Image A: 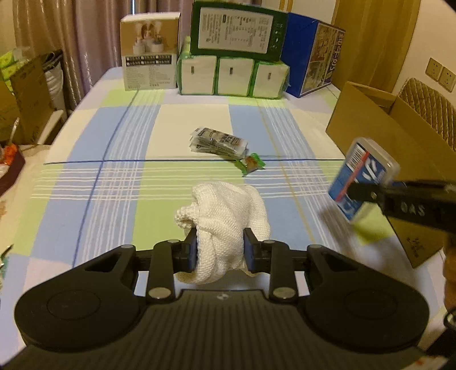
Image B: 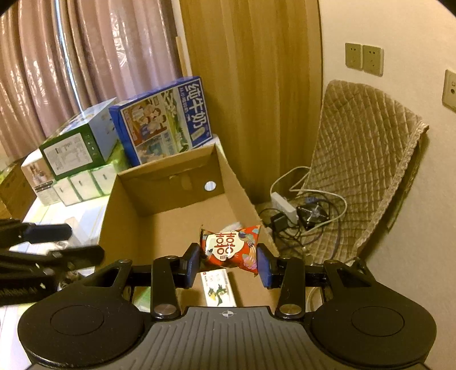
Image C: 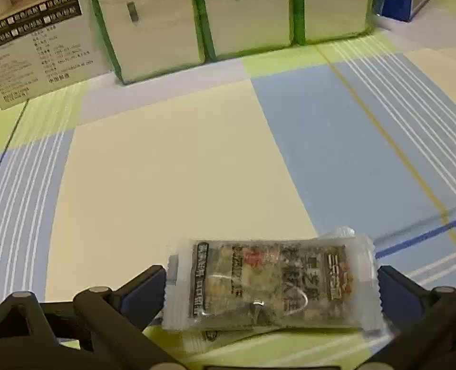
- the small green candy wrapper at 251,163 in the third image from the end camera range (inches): 12.6
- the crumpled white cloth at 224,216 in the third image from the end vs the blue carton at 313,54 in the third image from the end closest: crumpled white cloth
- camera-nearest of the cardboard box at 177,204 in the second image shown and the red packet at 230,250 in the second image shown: red packet
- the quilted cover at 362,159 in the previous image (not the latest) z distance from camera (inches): 21.8
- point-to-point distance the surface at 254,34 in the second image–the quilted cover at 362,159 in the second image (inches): 21.3
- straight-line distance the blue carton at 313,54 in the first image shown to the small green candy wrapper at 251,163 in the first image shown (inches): 14.6
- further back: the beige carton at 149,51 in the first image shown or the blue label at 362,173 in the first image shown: beige carton
